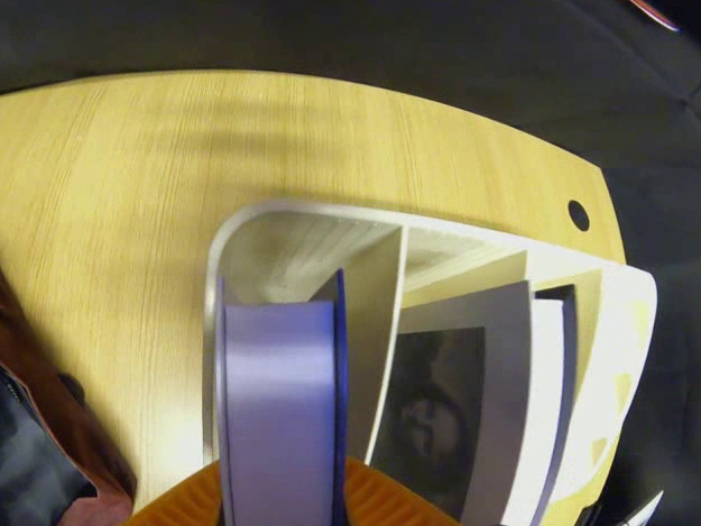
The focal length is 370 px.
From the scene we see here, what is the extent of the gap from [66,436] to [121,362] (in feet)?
0.309

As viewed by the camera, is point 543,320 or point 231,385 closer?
point 231,385

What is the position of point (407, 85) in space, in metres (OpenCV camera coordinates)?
(0.085, -0.256, 0.407)

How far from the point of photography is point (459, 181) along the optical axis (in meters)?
0.426

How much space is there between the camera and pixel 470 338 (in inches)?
6.04

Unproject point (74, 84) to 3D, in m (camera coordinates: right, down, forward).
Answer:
(-0.324, -0.285, 0.308)

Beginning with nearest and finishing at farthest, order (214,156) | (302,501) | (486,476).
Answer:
(302,501), (486,476), (214,156)

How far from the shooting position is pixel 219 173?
335 millimetres

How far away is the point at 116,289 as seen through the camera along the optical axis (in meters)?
0.275

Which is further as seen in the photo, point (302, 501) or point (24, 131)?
point (24, 131)

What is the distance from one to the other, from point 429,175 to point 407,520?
15.54 inches

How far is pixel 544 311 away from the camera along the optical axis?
4.97 inches

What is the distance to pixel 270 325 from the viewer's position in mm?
108

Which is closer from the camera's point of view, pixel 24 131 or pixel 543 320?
pixel 543 320

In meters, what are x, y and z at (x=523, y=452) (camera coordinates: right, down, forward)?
(0.070, 0.074, 0.107)

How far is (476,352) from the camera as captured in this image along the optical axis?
147 mm

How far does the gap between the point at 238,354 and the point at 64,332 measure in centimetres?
27.0

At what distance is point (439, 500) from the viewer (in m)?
0.135

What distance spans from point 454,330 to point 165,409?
0.257m

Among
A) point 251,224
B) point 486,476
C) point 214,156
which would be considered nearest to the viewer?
point 486,476

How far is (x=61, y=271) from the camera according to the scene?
26.1 cm

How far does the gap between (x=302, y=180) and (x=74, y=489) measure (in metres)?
0.406

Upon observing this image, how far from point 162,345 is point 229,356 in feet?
0.729
